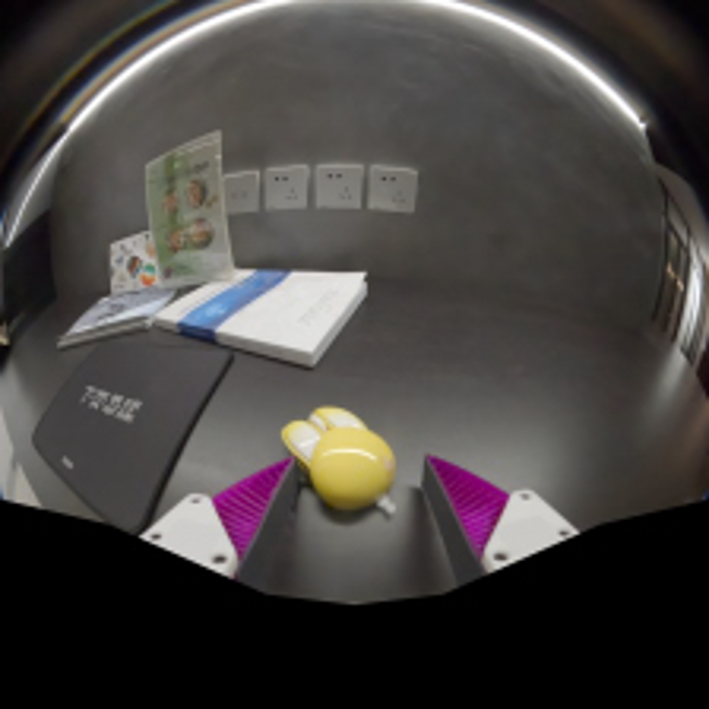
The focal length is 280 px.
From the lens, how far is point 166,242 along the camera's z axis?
1.475 ft

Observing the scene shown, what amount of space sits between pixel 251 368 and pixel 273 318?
3.27 inches

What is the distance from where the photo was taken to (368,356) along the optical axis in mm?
322

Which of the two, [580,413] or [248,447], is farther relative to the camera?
[580,413]

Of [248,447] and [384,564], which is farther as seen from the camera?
[248,447]

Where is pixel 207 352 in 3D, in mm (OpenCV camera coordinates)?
(-181, -1, 306)

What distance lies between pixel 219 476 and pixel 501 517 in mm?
189

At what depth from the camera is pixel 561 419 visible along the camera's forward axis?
0.765ft

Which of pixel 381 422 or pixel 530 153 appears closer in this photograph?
pixel 381 422

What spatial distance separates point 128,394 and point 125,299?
403mm

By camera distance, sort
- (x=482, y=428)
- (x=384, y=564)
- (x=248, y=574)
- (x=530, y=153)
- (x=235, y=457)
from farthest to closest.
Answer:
(x=530, y=153), (x=482, y=428), (x=235, y=457), (x=384, y=564), (x=248, y=574)

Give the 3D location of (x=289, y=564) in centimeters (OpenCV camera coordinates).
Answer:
(-4.0, 12.8, 12.7)

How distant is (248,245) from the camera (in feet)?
1.719

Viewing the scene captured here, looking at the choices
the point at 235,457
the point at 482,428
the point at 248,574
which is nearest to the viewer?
the point at 248,574

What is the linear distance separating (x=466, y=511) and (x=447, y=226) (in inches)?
20.22

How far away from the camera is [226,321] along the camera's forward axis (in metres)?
0.337

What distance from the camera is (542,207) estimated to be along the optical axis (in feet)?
1.369

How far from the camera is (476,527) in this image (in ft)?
0.254

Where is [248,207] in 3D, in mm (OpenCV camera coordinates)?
(-217, -298, 477)

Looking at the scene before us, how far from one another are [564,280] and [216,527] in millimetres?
725

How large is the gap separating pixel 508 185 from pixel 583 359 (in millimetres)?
361

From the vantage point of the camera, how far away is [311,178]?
44.5cm

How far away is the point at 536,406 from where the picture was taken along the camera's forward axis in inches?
9.91
